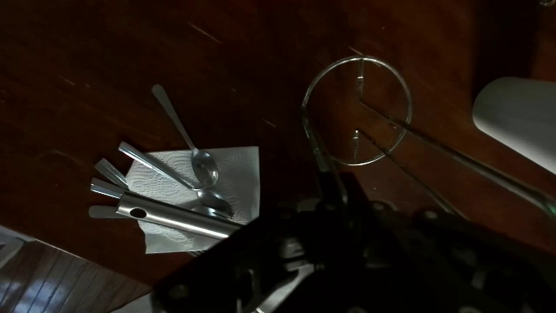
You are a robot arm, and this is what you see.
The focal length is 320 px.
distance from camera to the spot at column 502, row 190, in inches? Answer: 18.1
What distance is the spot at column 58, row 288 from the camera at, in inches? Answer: 62.5
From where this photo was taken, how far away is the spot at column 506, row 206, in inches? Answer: 18.5
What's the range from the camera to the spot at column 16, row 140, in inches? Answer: 14.8
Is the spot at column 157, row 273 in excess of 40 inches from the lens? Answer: No.
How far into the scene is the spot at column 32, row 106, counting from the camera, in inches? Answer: 14.3
